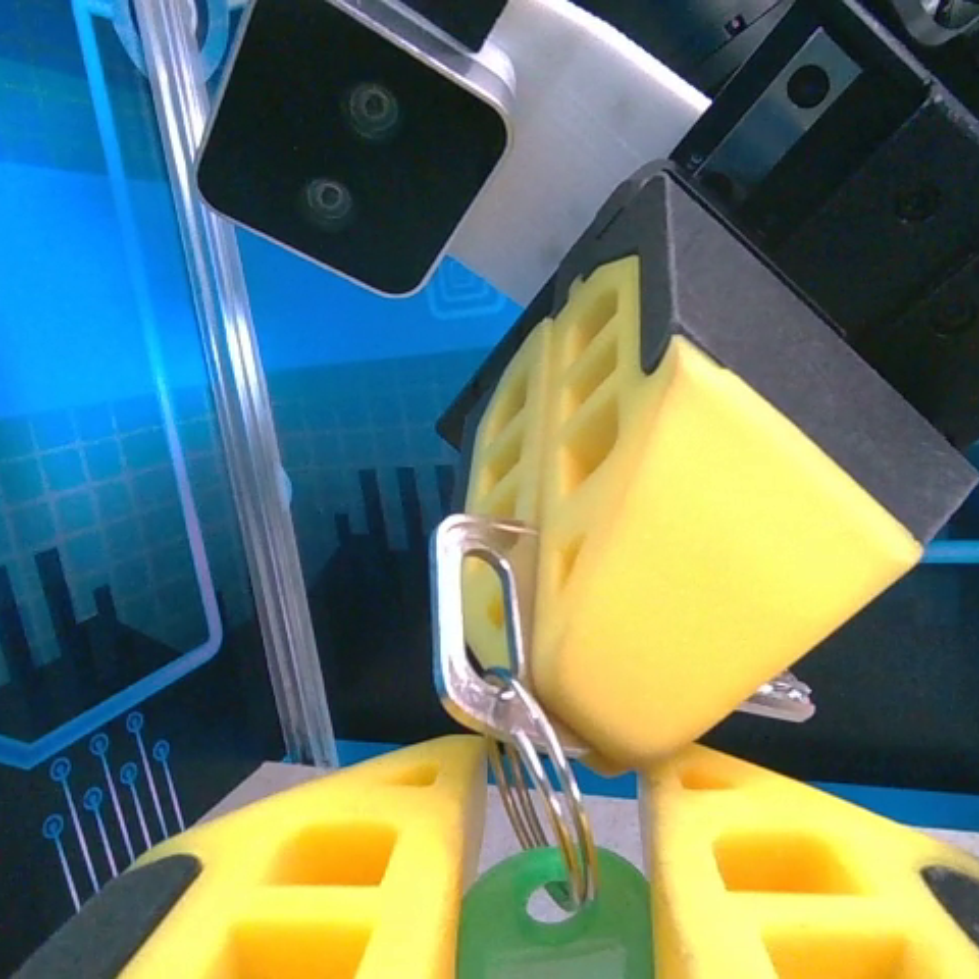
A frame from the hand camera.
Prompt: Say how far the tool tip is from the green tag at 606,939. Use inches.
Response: About 0.9in.

